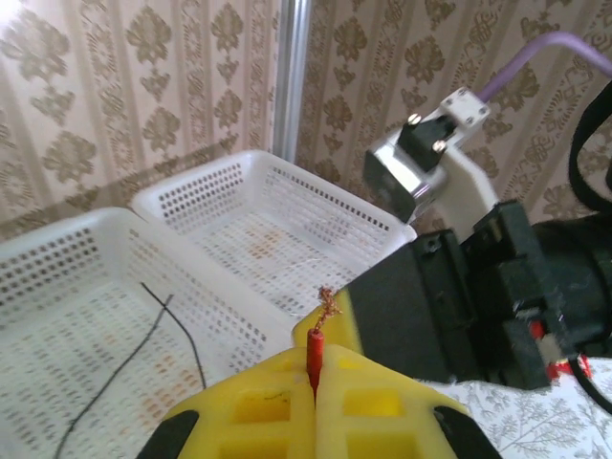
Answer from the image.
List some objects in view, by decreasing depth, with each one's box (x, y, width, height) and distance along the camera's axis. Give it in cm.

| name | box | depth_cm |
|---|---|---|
| white plastic basket | [132, 151, 284, 169] | 67.1 |
| white plastic basket | [0, 208, 293, 251] | 48.6 |

